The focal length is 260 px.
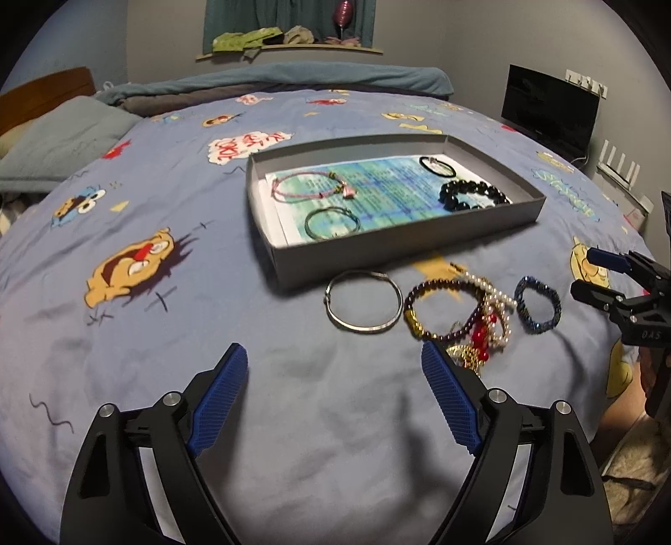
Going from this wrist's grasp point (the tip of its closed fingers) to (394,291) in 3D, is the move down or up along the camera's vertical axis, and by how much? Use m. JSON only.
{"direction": "up", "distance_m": 0.026}

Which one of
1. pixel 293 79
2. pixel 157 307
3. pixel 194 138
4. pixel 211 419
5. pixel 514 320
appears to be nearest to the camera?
pixel 211 419

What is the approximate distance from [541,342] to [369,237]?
6.61 inches

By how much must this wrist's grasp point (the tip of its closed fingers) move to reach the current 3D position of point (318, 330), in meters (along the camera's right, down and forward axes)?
(-0.009, -0.004, 0.018)

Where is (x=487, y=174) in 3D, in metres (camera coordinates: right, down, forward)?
(0.205, -0.139, 0.285)

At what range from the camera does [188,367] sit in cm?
11.9

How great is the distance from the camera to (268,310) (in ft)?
0.504

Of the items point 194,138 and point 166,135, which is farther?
point 166,135

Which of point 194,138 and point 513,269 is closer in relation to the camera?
point 513,269

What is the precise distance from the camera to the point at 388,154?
1.058 feet

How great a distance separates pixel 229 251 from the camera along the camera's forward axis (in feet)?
0.618

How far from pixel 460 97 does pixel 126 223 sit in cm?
249.9

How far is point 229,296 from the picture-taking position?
0.156m

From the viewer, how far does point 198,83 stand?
0.770m

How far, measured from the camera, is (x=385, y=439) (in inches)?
4.61

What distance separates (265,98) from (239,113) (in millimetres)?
269

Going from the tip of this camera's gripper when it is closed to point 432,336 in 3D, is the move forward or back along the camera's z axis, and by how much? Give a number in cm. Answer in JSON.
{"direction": "forward", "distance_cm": 1.9}

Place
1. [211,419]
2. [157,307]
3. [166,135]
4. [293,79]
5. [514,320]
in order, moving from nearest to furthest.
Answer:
[211,419]
[157,307]
[514,320]
[166,135]
[293,79]

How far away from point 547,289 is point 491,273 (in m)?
0.068

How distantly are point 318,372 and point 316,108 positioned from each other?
70.4 centimetres

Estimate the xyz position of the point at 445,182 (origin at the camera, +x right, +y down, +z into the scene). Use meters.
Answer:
(0.136, -0.118, 0.283)

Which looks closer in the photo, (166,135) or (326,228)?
(326,228)

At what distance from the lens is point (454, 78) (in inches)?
64.91

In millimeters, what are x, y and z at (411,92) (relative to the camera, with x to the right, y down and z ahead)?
(379, -926, 1011)

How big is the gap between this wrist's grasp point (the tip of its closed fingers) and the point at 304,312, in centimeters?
3.3

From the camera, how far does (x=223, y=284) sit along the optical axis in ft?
0.535

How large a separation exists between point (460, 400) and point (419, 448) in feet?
0.220
